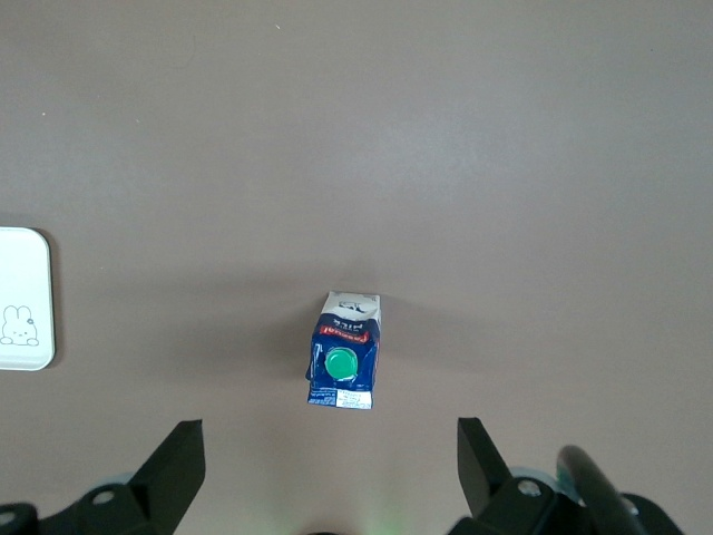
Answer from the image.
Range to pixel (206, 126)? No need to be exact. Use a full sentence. The camera is separated from pixel (206, 126) by 0.61 m.
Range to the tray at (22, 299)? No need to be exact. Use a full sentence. The camera is separated from the tray at (22, 299) by 0.65 m.
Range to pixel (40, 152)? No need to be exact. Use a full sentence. The camera is separated from pixel (40, 152) by 0.62 m.
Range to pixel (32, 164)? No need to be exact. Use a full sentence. The camera is separated from pixel (32, 164) by 0.63 m.
